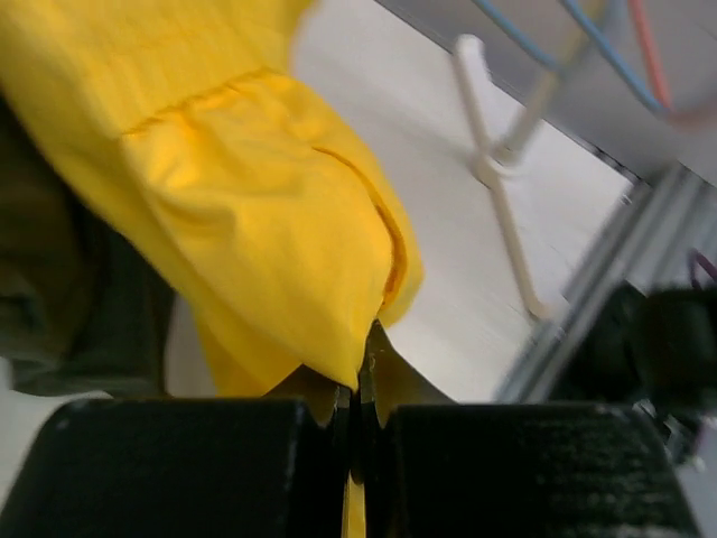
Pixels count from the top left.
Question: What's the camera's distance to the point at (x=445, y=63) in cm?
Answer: 56.5

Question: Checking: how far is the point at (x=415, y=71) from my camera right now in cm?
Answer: 55.1

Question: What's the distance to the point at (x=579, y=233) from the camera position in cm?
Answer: 48.4

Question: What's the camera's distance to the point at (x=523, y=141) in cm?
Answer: 45.1

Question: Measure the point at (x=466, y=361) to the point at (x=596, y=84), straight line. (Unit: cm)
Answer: 39.4

